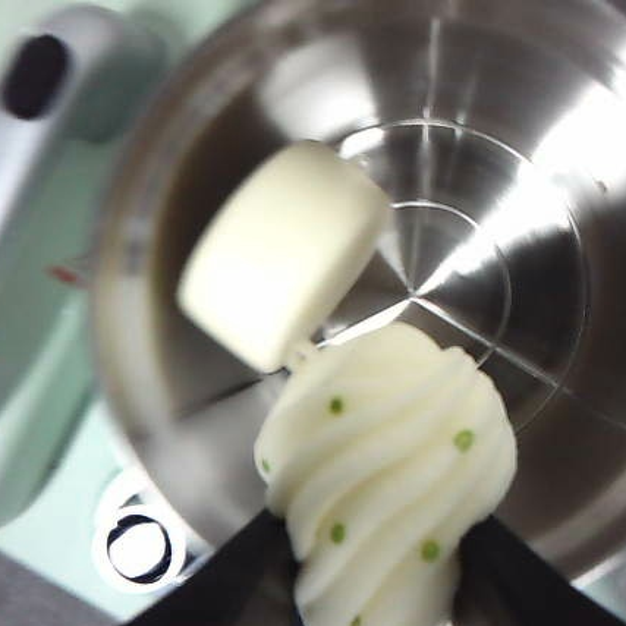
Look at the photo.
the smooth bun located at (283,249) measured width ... 4.2cm
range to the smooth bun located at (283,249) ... 16.5cm
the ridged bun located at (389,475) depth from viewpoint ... 10.0cm
